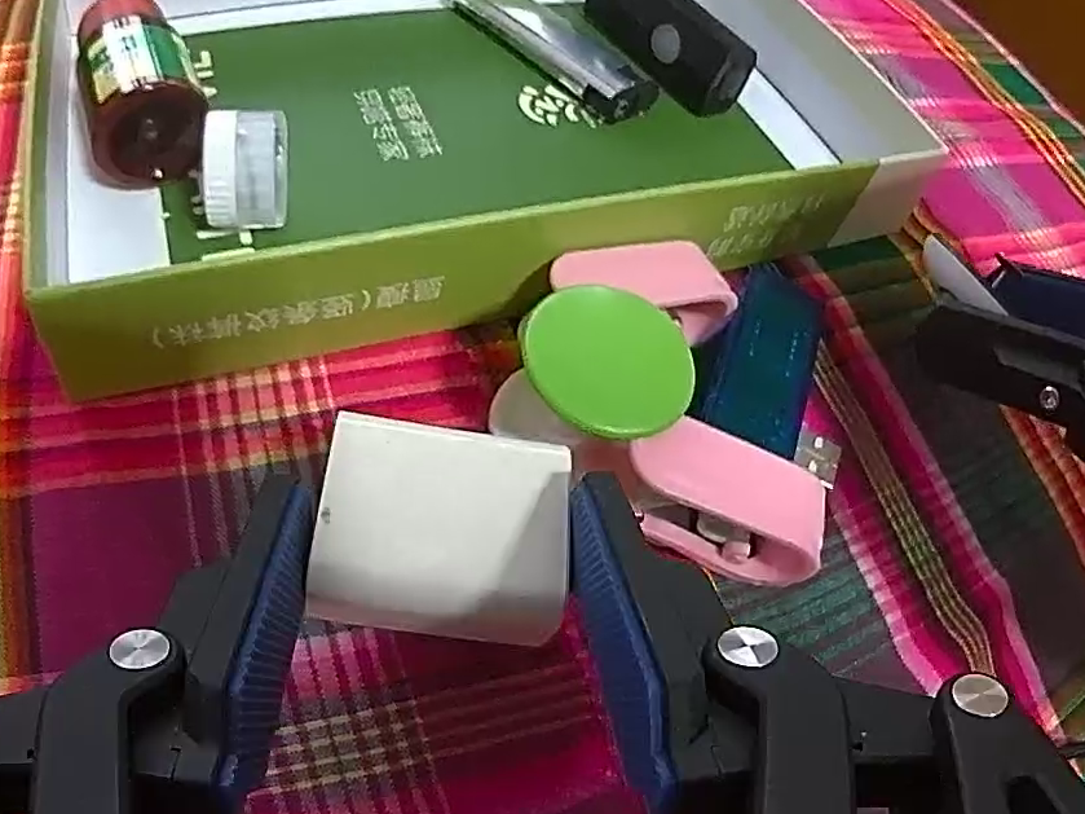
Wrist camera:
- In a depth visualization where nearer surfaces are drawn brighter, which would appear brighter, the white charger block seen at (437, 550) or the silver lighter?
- the white charger block
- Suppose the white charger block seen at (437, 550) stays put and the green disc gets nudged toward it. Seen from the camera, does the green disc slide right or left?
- left
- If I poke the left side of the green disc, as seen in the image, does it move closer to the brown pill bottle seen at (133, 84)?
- no
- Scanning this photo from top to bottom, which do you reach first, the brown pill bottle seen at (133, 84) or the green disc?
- the brown pill bottle
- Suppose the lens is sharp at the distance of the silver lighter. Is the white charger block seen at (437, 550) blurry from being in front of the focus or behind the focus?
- in front of the focus
